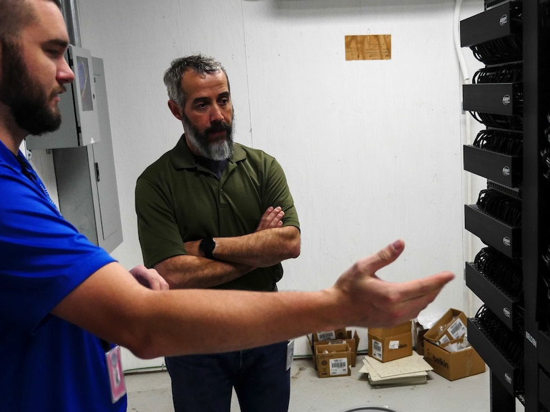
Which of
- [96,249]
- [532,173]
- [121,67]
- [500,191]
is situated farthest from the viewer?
[121,67]

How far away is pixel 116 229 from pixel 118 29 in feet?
4.25

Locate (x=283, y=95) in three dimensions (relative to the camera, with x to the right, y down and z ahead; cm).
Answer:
(5, -74, 371)

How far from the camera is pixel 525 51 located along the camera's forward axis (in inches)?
56.1

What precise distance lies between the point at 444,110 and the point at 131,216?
223 cm

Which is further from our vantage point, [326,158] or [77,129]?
[326,158]

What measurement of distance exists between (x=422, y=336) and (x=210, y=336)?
3151 millimetres

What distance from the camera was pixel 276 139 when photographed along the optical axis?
12.3 ft

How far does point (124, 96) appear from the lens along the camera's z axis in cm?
365

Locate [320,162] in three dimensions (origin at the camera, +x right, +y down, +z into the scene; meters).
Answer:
(0.31, -0.30, 3.80)

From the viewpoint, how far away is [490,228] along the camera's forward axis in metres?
1.71

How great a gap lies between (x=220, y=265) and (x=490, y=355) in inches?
36.7

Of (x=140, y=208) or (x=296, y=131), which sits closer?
(x=140, y=208)

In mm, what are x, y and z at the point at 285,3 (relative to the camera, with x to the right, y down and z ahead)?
(71, -1330, 3599)

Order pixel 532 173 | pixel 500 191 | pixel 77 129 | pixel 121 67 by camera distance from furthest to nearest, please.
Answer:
pixel 121 67 > pixel 77 129 > pixel 500 191 > pixel 532 173

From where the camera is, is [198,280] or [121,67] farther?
[121,67]

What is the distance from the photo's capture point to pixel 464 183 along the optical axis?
3839 mm

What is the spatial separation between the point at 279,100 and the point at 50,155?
147cm

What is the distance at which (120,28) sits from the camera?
11.8 ft

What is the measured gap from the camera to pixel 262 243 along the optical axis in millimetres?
1919

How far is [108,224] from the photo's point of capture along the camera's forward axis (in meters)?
3.30

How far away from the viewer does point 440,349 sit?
3519mm

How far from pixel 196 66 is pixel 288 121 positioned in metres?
1.72
